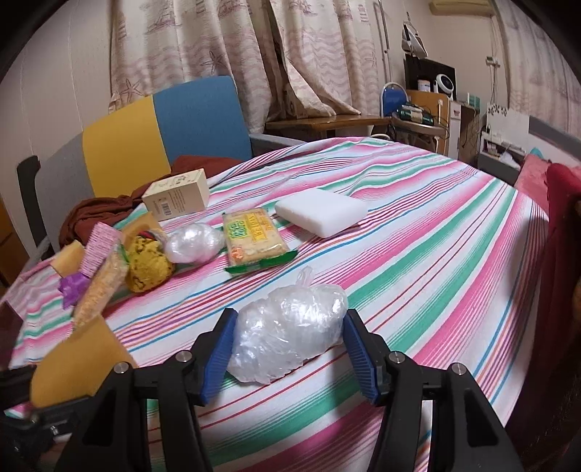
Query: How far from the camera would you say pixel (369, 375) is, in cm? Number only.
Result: 7.1
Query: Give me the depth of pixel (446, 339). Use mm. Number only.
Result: 110
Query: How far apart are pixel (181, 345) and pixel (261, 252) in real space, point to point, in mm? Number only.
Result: 98
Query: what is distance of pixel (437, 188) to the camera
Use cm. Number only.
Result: 28.1
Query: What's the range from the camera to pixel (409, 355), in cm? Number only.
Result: 10.9
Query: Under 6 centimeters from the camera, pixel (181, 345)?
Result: no
